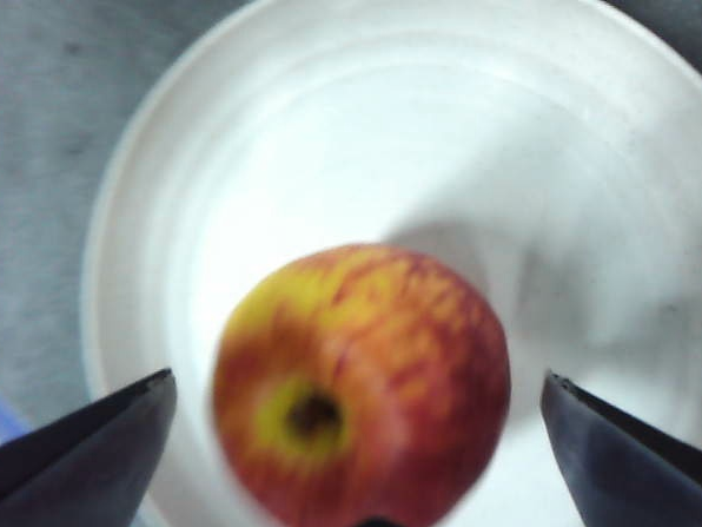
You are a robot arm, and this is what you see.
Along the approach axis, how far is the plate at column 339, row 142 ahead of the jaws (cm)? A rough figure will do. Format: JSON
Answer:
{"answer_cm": 6}
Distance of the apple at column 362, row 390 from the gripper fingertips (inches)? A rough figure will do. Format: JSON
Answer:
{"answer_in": 1}
